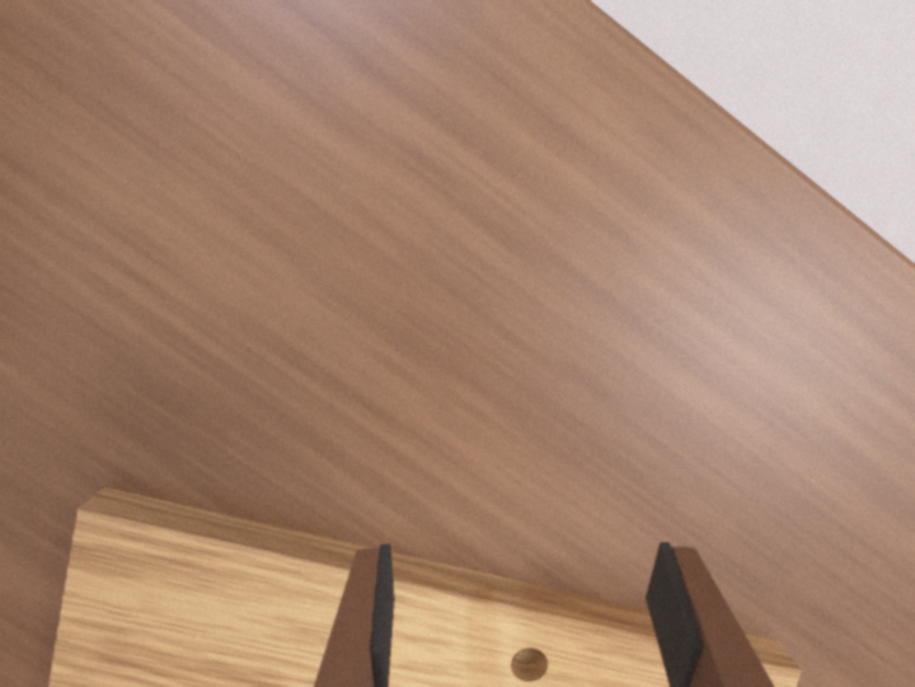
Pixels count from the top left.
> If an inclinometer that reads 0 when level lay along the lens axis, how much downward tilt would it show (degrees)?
about 80°
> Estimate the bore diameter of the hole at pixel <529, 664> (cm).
about 1.0cm
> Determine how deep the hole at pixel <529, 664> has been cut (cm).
about 0.8cm
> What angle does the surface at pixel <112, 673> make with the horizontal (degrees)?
about 0°
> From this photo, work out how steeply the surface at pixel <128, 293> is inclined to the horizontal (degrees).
about 0°
